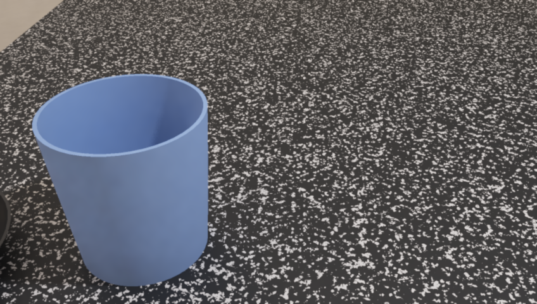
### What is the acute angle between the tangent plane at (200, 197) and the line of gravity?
4 deg.

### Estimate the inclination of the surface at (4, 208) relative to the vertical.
41 deg.

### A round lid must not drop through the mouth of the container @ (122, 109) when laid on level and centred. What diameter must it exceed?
84 mm.

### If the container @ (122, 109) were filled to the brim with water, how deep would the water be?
88 mm.

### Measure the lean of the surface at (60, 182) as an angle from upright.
4 deg.

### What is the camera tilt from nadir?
57 deg.

